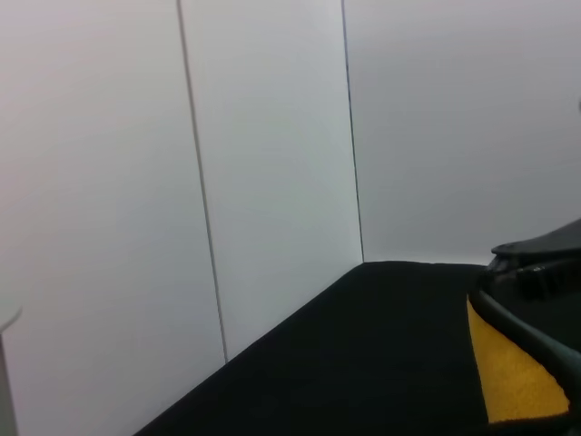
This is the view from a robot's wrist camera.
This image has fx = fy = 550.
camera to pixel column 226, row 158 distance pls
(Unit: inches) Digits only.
23
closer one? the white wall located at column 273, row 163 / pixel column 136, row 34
pixel column 136, row 34
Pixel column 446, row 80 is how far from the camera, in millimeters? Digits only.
790
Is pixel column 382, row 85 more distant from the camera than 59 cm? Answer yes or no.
yes
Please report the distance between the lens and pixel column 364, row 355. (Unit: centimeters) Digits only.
58
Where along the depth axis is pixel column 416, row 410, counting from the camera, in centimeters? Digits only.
48
